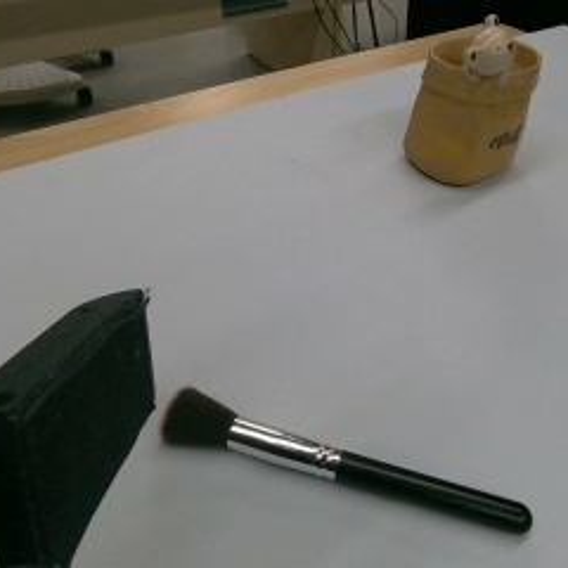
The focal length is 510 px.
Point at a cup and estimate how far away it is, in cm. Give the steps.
Position in the image: (469, 112)
Opposite edges: (419, 85), (525, 116)
Size in the image = √((525 − 419)² + (116 − 85)²) = 110 px
Physical size ≈ 7.3 cm
Depth = focal length × physical size ÷ size in the image = 510 × 7.3 ÷ 110 = 33.8 cm
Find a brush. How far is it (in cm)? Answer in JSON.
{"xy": [339, 462], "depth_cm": 19.9}
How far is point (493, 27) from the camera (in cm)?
29.3
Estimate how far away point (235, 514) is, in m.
0.192
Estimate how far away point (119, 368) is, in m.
0.084
